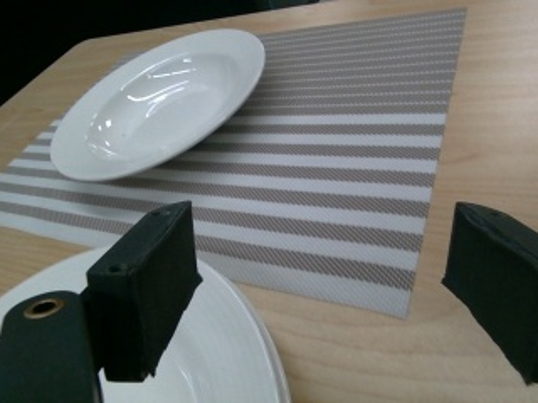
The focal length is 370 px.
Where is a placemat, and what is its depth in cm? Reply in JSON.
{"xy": [306, 180], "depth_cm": 25.4}
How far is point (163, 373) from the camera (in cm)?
17.0
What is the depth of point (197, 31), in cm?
50.4
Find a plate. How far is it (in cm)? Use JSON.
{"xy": [165, 99], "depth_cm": 37.7}
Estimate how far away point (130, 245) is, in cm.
7.4
